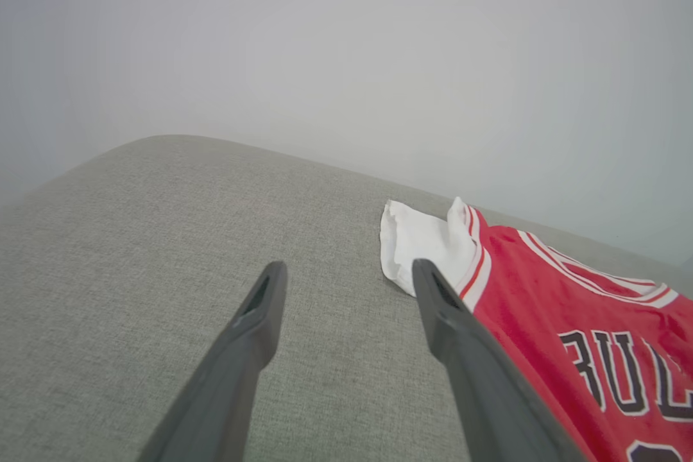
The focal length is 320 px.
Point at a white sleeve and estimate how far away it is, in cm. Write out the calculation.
Location: (419, 236)
Endpoints: (381, 249), (476, 245)
Size in the image = √((476 − 381)² + (249 − 245)²) = 95 px
Real size ≈ 9.0 cm
Depth = focal length × real size ÷ size in the image = 320 × 9.0 ÷ 95 = 30.3 cm
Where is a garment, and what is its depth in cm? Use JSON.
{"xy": [633, 363], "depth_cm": 22.2}
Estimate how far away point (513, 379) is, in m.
0.063
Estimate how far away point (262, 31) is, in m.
0.484
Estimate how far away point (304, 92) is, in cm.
52.7
